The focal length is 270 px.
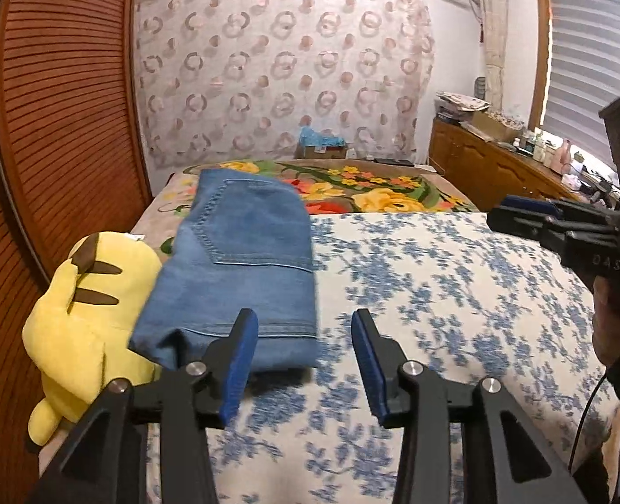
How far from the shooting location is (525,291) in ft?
1.046

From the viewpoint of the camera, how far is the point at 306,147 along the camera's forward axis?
74.65 inches

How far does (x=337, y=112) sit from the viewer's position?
6.224 feet

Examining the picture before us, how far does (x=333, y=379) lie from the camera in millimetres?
226

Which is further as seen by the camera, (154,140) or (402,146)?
(402,146)

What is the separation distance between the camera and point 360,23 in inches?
57.49

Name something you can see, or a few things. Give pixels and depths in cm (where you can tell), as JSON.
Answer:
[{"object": "yellow plush toy", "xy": [83, 307], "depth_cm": 34.0}, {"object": "wooden dresser", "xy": [494, 165], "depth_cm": 144.4}, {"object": "blue denim pants", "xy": [238, 272], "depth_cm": 25.1}, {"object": "wooden slatted wardrobe", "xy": [43, 130]}, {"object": "bright floral blanket", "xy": [375, 192], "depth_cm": 117.2}]

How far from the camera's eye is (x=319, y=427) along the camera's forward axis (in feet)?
0.621

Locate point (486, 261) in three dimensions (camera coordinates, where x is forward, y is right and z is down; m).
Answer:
(0.370, 0.283, 0.016)

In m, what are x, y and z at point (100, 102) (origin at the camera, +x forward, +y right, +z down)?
(0.610, -0.706, -0.500)

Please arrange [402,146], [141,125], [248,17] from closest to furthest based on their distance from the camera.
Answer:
[248,17] → [141,125] → [402,146]

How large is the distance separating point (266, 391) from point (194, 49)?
6.893 ft

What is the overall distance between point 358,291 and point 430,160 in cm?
233.9

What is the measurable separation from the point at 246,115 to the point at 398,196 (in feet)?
4.318

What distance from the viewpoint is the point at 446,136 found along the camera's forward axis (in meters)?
1.910

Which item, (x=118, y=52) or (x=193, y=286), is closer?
(x=193, y=286)

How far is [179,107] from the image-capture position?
164.5 cm

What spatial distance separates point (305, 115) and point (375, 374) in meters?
2.099
